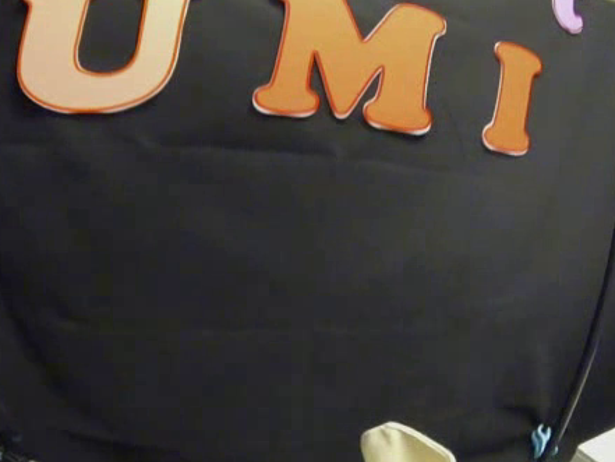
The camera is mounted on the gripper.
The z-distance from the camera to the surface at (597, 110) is 81 cm.
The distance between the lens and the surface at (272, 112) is 67 cm.
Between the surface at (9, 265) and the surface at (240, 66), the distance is 53 cm.
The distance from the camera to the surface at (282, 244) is 72 cm.
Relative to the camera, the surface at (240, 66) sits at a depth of 65 cm.
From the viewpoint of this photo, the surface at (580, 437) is 91 cm away.
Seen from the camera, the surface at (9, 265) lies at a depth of 64 cm.
